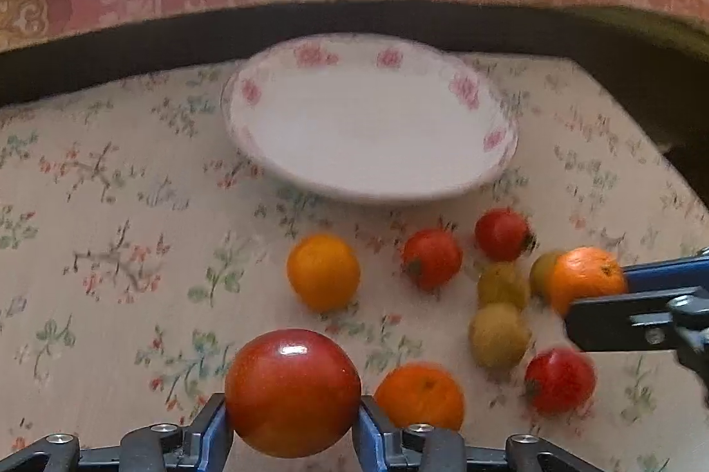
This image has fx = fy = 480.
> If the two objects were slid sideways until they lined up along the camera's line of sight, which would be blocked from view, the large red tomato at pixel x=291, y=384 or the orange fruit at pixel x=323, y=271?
the orange fruit
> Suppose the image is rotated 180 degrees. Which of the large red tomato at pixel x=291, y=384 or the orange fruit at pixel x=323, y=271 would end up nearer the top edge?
the large red tomato
